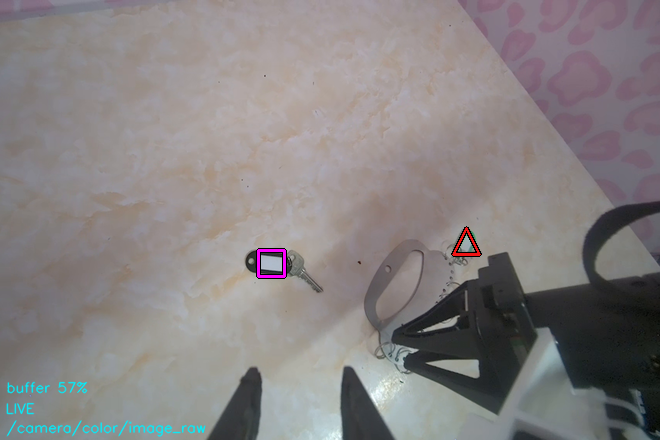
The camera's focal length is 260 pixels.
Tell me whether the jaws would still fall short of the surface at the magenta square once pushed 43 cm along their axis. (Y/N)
N
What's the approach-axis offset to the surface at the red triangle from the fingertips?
about 25.3 cm
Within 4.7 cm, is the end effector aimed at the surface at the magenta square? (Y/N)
N
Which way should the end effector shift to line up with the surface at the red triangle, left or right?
right
